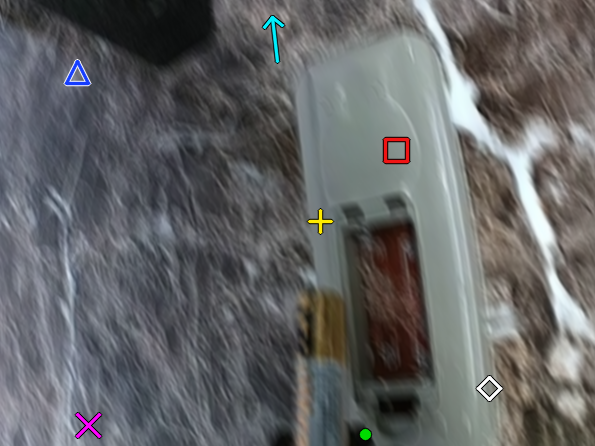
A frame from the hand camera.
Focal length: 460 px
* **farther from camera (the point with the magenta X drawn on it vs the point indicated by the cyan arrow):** the point with the magenta X drawn on it
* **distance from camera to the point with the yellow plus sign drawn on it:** 5 inches
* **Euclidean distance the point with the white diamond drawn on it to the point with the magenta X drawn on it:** 8 inches
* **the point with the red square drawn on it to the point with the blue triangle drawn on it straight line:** 9 inches
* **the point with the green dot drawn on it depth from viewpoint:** 3 inches
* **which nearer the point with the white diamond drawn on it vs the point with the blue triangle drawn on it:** the point with the white diamond drawn on it
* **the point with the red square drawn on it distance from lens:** 5 inches
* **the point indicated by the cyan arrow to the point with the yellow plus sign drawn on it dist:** 4 inches
